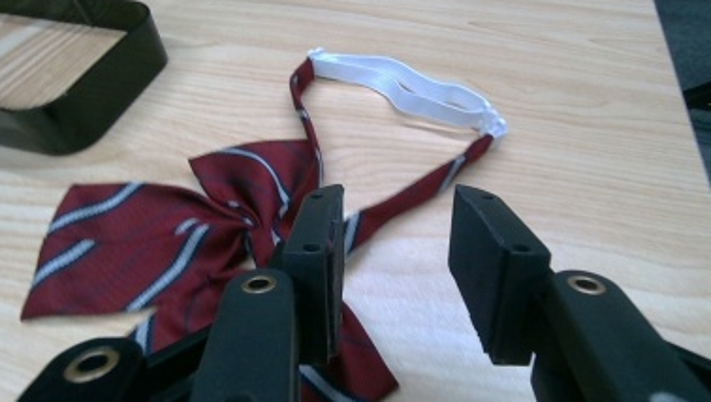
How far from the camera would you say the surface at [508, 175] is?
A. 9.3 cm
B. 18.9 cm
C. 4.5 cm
B. 18.9 cm
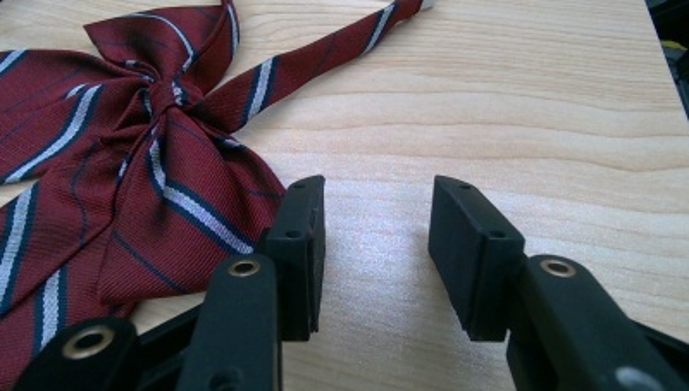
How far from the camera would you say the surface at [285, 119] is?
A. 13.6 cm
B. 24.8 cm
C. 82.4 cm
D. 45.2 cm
A. 13.6 cm
